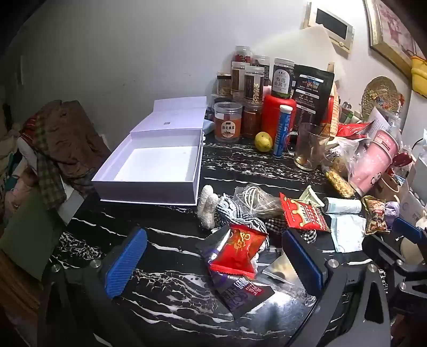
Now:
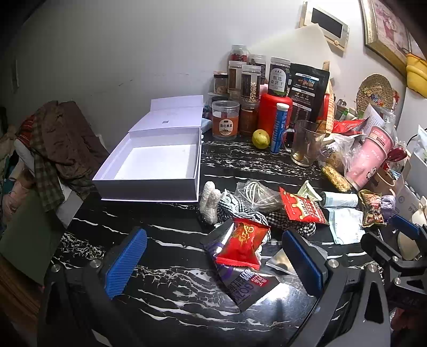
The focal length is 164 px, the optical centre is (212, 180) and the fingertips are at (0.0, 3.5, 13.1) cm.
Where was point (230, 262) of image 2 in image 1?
[224, 269]
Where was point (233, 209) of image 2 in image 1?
[230, 214]
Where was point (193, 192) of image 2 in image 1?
[192, 195]
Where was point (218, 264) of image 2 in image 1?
[212, 271]
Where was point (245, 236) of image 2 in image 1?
[240, 243]
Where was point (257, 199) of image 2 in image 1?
[256, 205]
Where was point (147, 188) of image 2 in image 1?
[145, 190]
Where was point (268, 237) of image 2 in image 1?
[266, 244]
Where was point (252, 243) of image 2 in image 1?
[248, 251]
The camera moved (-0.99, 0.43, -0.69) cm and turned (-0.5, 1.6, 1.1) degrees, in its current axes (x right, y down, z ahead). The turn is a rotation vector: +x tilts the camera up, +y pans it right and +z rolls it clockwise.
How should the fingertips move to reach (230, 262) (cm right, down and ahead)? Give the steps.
Match in image 1: (224, 269)
Lens distortion: too large to triangulate
Estimated depth ≈ 18.0 cm
Right of the camera ≈ 2.1 cm
Down from the camera ≈ 9.9 cm
Offset = (right, down, depth) - fingertips = (2.1, 9.9, 18.0) - (0.0, 3.5, 13.1) = (2.1, 6.4, 4.9) cm
If I closed now, would that point be between the fingertips? no
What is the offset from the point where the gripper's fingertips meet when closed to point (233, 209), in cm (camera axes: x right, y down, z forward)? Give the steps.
Match in image 1: (230, 214)
Lens distortion: small
With the camera's turn undone = (230, 214) rotated by (0.5, -1.6, -1.1) degrees = (226, 212)
Shift in x = 226 - 233 = -7 px, too small to triangulate
Estimated depth ≈ 23.2 cm
Right of the camera = (x - centre x) · depth / focal length = (233 - 212) · 23.2 / 164 = 3.0 cm
Down from the camera = (y - centre y) · depth / focal length = (209 - 180) · 23.2 / 164 = 4.1 cm
Offset = (right, down, depth) - fingertips = (3.0, 4.1, 23.2) - (0.0, 3.5, 13.1) = (3.0, 0.6, 10.1) cm
If I closed now, would that point be between the fingertips? no
